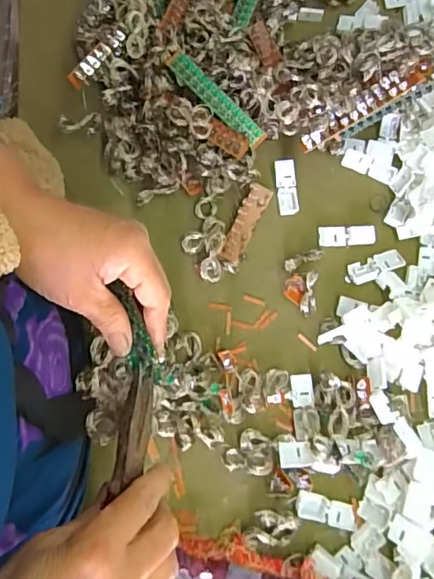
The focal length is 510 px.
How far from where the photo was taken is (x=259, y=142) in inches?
19.94

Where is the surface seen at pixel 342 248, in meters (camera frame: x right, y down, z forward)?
(0.125, -0.047, 0.517)

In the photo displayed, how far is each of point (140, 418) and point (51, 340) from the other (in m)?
0.091

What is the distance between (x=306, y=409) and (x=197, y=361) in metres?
0.107

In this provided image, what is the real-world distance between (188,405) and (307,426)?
107 mm

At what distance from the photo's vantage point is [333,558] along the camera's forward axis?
0.497m

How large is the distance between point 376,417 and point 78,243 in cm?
32.0

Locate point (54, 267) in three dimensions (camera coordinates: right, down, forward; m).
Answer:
(-0.097, -0.017, 0.310)

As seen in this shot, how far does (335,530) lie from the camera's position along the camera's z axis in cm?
50.2

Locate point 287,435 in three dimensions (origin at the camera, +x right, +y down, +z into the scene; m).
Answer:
(0.064, 0.123, 0.506)

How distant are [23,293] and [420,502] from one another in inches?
14.47

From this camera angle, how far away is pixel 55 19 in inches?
21.36

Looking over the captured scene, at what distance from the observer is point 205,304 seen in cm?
51.8

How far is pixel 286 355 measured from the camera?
515 mm

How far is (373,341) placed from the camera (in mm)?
493

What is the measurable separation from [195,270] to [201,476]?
182 millimetres

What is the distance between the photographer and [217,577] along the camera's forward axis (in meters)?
0.490

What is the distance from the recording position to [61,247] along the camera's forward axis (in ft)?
1.003
